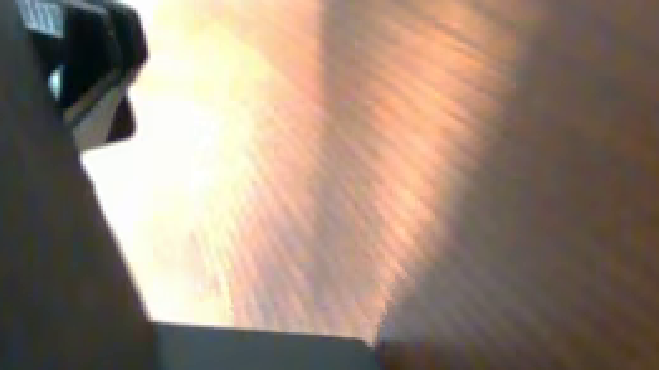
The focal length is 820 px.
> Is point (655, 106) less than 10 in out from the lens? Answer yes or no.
yes
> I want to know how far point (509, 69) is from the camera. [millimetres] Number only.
236
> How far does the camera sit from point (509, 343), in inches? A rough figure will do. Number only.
9
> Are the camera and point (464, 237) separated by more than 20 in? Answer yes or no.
no
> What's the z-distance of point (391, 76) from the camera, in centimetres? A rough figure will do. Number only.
31
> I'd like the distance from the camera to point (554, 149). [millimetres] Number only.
211
